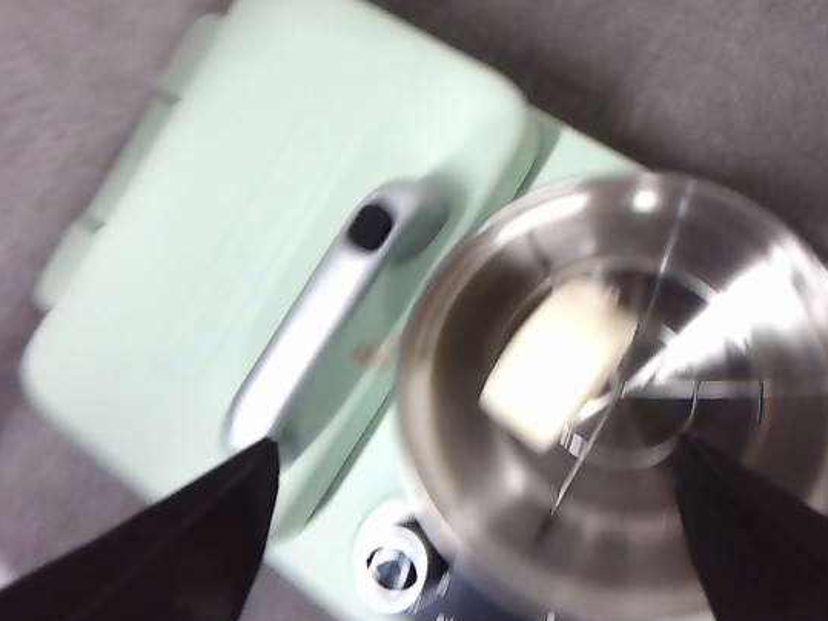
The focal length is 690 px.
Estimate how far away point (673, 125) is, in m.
0.367
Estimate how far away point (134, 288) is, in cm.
32.8
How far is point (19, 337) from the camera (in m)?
0.450
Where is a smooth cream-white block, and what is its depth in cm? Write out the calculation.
Pixel: (567, 348)
Edge pixels: (506, 426), (614, 291)
Apparent span = √((614 - 506)² + (426 - 291)²) = 173 px
Actual span ≈ 6.5 cm
Distance from the camera = focal length · actual span / apparent span = 690 · 6.5 / 173 = 25.9 cm
